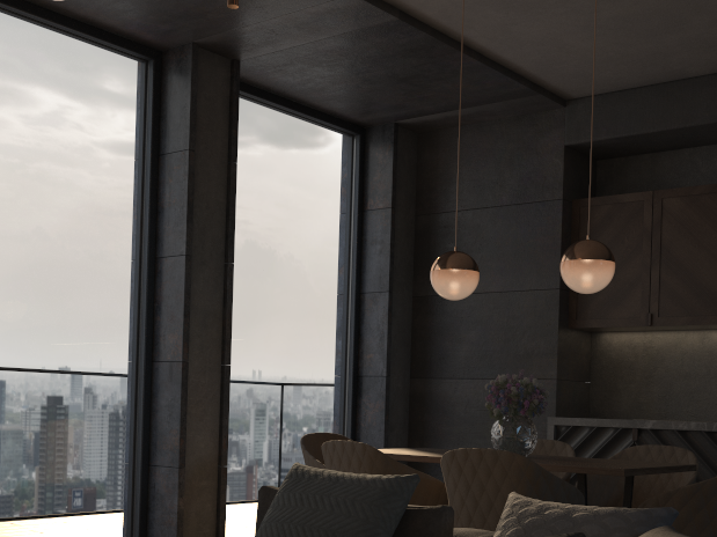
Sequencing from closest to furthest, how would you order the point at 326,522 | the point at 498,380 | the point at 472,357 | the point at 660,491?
the point at 326,522
the point at 498,380
the point at 660,491
the point at 472,357

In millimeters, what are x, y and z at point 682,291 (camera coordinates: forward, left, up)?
(6454, -2026, -146)

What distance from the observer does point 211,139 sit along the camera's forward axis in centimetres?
608

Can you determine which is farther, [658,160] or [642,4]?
[658,160]

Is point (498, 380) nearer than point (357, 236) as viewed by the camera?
Yes

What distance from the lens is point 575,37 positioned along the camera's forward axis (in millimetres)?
5883

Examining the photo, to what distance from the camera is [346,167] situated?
24.6 feet

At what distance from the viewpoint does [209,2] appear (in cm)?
542

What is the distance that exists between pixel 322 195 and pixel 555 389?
6.86ft

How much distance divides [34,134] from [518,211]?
10.7 ft

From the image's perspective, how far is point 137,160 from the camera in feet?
19.6

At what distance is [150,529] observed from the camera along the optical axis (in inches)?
226

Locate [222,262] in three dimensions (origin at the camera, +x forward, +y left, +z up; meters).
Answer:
(6.08, 0.80, 0.03)

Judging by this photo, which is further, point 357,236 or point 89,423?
point 357,236

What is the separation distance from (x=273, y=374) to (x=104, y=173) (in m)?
1.77

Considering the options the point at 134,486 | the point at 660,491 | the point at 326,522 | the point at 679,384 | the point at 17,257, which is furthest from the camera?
the point at 679,384

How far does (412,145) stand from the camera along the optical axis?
7.68 m

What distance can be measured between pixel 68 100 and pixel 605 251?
2.98m

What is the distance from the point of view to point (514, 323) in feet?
23.0

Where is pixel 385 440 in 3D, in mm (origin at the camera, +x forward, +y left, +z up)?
(7161, -189, -1215)

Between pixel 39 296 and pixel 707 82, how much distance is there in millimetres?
4113

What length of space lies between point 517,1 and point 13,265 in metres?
2.90

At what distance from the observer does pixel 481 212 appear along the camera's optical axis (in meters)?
7.30
